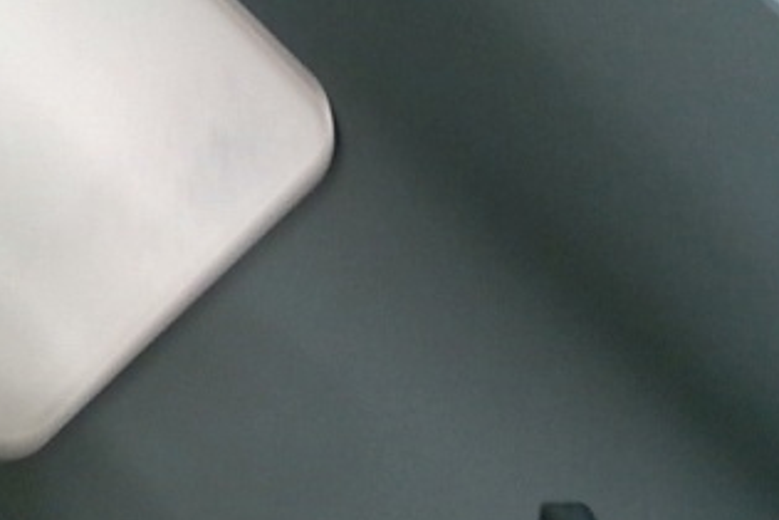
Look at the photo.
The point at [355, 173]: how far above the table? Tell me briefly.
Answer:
The point at [355, 173] is 0.000 m above the table.
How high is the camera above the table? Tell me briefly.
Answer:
The camera is 0.522 m above the table.
